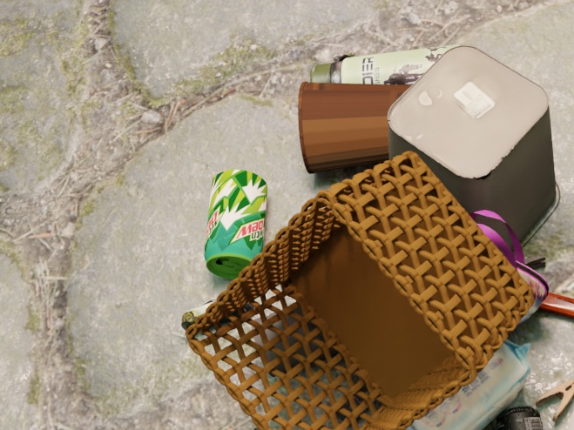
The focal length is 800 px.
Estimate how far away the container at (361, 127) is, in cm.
116.2
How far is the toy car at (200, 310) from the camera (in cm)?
113.4
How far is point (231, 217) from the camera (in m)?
1.123
